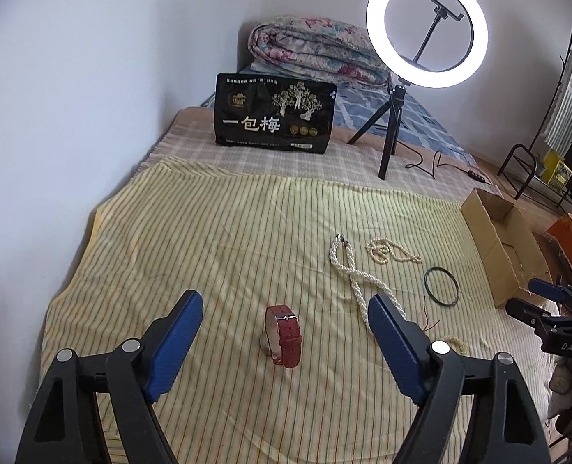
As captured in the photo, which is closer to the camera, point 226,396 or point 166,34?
point 226,396

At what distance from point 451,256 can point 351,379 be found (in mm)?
277

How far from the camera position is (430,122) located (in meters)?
0.976

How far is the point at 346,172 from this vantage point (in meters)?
0.480

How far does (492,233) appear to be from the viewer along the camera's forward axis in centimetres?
34.4

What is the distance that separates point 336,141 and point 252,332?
479mm

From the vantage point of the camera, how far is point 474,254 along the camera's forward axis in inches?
14.91

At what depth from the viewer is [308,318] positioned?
0.892 feet

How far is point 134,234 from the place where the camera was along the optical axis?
0.301 metres

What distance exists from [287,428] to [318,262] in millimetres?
206

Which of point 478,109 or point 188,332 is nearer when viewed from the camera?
point 188,332

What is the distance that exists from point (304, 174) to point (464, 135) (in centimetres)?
195.8

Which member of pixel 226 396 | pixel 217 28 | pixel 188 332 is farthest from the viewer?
pixel 217 28

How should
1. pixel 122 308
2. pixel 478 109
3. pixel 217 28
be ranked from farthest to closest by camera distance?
pixel 478 109
pixel 217 28
pixel 122 308

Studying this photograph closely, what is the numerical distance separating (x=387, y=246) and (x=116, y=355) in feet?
1.201

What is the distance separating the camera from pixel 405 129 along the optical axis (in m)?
0.791

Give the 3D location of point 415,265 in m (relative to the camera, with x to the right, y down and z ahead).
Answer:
(0.194, 0.051, 0.343)

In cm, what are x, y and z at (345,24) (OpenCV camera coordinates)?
(28.0, -95.6, 85.5)

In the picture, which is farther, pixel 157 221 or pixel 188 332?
pixel 157 221

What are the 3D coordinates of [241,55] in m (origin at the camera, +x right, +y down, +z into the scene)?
(-0.215, -0.869, 1.014)

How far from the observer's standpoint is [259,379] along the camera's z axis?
218 mm

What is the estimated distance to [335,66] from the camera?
0.992 m

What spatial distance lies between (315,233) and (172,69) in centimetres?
47.7
